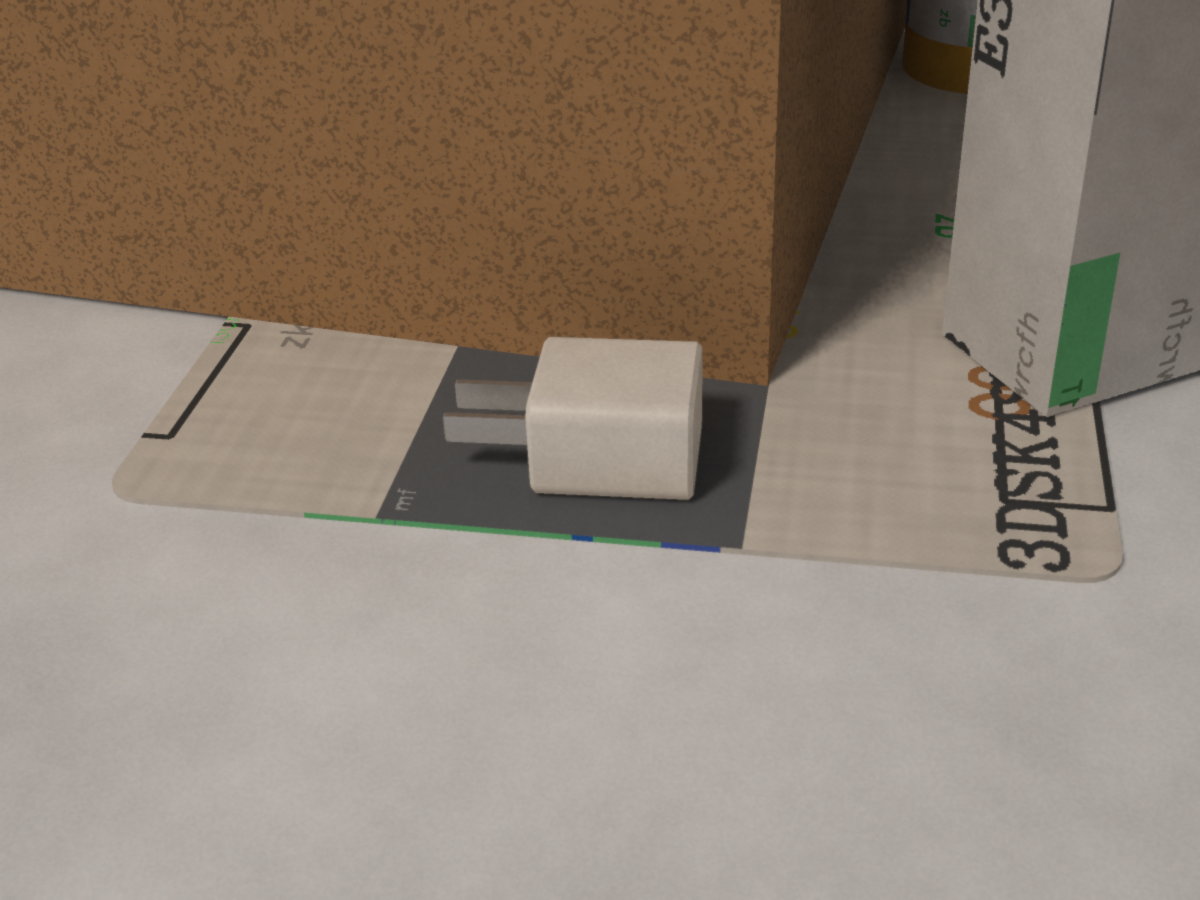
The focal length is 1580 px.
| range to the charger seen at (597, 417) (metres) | 0.310 |
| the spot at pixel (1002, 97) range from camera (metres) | 0.326 |
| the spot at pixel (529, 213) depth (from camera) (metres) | 0.349 |
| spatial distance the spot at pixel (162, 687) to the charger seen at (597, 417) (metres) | 0.096 |
